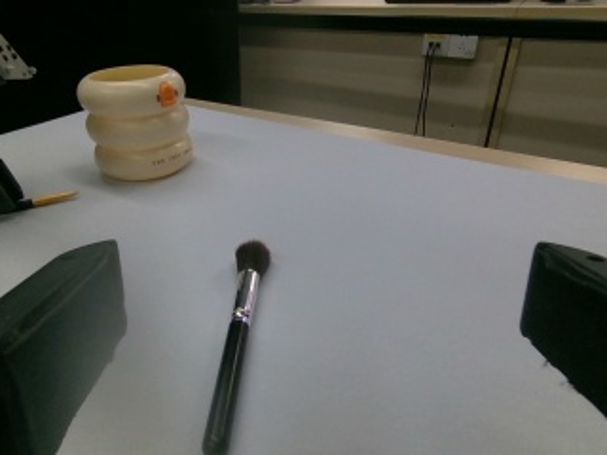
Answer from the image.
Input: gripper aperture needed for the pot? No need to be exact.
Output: The pot is roughly 10cm across.
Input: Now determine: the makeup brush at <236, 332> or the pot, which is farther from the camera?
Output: Out of the makeup brush at <236, 332> and the pot, the one further from the camera is the pot.
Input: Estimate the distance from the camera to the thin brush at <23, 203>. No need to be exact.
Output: The depth of the thin brush at <23, 203> is 37cm.
